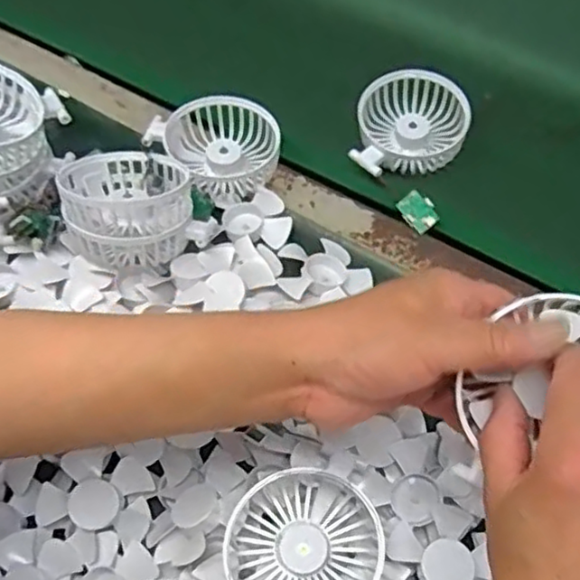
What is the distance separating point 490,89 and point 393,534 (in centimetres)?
39.7

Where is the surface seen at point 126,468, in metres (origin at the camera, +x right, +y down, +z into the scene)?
(-0.104, 0.116, 0.418)

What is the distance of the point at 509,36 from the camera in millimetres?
601

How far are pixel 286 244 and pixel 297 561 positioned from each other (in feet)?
0.778

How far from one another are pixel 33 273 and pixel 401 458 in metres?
0.309

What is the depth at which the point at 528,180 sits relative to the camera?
52.9 cm

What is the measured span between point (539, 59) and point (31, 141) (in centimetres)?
42.9

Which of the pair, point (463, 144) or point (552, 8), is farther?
point (552, 8)

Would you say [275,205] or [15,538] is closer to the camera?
[15,538]

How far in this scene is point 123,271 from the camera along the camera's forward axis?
0.494m

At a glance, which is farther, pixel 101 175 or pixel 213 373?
pixel 101 175

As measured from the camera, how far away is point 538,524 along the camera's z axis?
23.1 cm

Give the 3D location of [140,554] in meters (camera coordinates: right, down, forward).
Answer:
(-0.093, 0.167, 0.399)

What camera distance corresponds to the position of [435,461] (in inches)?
15.90

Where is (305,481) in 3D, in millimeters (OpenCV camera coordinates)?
(10, 120, 393)

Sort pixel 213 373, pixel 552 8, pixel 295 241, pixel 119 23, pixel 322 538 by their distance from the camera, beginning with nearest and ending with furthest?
pixel 213 373 → pixel 322 538 → pixel 295 241 → pixel 552 8 → pixel 119 23

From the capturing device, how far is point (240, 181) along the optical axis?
52.9cm

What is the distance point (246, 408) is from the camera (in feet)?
0.992

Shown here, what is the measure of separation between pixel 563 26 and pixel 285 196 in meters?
0.304

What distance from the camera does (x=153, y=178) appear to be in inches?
20.41

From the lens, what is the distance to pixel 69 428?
0.326m

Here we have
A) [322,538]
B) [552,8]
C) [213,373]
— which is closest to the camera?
[213,373]

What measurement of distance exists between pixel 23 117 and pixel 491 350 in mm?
397
